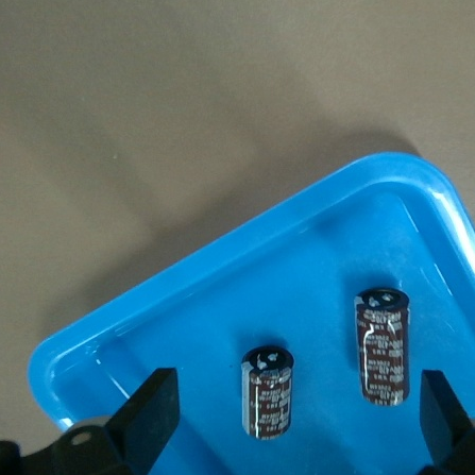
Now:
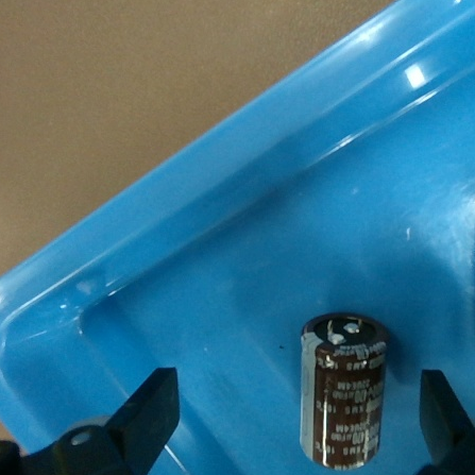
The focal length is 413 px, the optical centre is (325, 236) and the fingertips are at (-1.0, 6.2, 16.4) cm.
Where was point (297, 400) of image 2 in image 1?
[240, 399]
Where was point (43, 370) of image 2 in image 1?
[75, 385]
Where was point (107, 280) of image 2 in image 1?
[116, 328]
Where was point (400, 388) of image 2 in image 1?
[303, 389]
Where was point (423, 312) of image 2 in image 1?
[315, 345]
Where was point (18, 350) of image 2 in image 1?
[61, 375]
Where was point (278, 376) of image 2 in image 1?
[229, 384]
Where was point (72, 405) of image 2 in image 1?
[94, 405]
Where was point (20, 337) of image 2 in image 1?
[62, 367]
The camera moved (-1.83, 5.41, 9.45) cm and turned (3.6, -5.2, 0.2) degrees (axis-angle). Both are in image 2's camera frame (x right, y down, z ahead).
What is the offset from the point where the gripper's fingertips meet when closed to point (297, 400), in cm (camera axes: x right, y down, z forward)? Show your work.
Match in image 1: (240, 399)
Lens distortion: small
With the camera's turn undone = (240, 399) rotated by (-3.6, 5.2, -0.2) degrees = (277, 427)
Disparity in y = 427 − 400 = 27 px
Pixels from centre = 427 − 236 = 191 px
Depth = (focal length × move down − pixels from centre × move ahead) / disparity = (413 × 5.41 − 191 × 9.45) / 27 = (2234.33 − 1804.95) / 27 = 429.38 / 27 = 15.9 cm
Right of the camera = (x − centre x) × depth / focal length = (297 − 325) × 15.9 / 413 = -1.1 cm
Down from the camera = (y − centre y) × depth / focal length = (400 − 236) × 15.9 / 413 = 6.3 cm
Offset = (right, down, depth) − fingertips = (-1.1, 6.3, 15.9) − (-1.0, 6.2, 16.4) = (-0.1, 0.1, -0.5) cm
Between the fingers? yes
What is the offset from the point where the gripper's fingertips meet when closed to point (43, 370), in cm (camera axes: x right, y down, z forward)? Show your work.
Match in image 1: (75, 385)
Lens distortion: small
With the camera's turn undone = (75, 385) rotated by (-3.6, 5.2, -0.2) degrees = (119, 408)
Disparity in x = 119 − 43 = 76 px
Pixels from centre = 119 − 325 = -206 px
Depth = (focal length × move right − pixels from centre × move ahead) / disparity = (413 × (-1.83) − (-206) × 9.45) / 76 = (-755.79 − (-1946.7)) / 76 = 1190.91 / 76 = 15.7 cm
Right of the camera ≈ -10.9 cm
Down from the camera ≈ 5.2 cm
Offset = (right, down, depth) − fingertips = (-10.9, 5.2, 15.7) − (-1.0, 6.2, 16.4) = (-9.9, -1.0, -0.7) cm
Between the fingers? no
